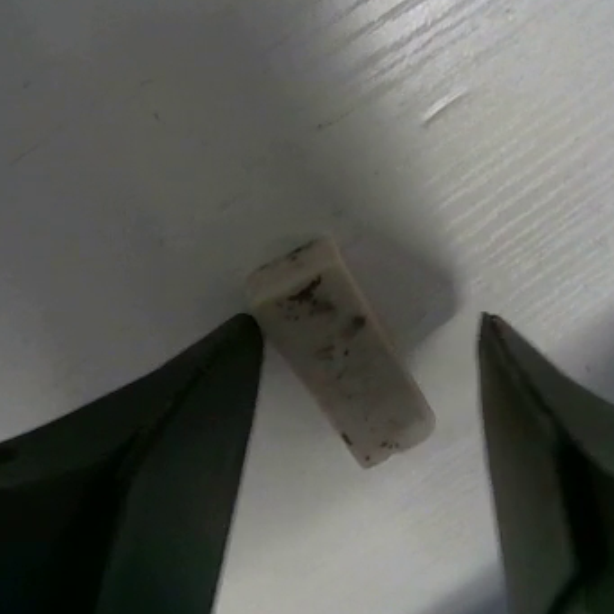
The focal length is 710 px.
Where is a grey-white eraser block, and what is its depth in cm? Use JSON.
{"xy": [310, 307], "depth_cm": 13.9}
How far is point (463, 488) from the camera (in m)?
0.19
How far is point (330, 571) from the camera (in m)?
0.19
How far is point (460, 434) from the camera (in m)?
0.18
